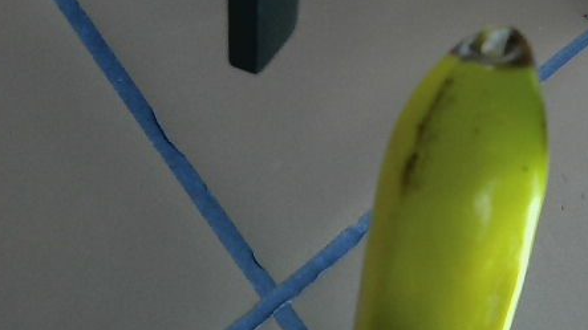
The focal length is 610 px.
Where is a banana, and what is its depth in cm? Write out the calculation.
Position in the image: (463, 171)
Opposite edges: (372, 211), (532, 241)
Apparent size = √((532 − 372)² + (241 − 211)²) = 163 px
True size ≈ 3.1 cm
Distance = focal length × true size / apparent size = 610 × 3.1 / 163 = 11.6 cm
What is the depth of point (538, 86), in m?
0.12
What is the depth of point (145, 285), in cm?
27.6
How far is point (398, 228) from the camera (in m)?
0.12
